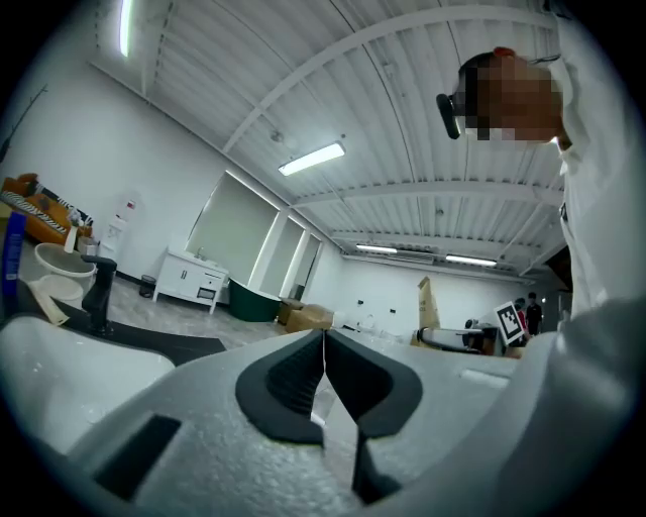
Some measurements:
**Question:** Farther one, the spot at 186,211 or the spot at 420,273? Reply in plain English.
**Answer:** Looking at the spot at 186,211 and the spot at 420,273, the one further back is the spot at 420,273.

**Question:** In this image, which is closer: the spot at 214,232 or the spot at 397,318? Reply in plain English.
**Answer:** Looking at the spot at 214,232 and the spot at 397,318, what sits nearer the lens is the spot at 214,232.

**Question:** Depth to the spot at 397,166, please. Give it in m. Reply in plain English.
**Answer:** The depth of the spot at 397,166 is 1.87m.

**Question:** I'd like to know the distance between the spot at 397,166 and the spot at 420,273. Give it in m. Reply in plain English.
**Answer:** The spot at 420,273 lies at a distance from the spot at 397,166 of about 3.38m.

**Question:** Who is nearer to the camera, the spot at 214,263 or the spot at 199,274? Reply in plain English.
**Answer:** Of the spot at 214,263 and the spot at 199,274, the shallower in depth is the spot at 199,274.

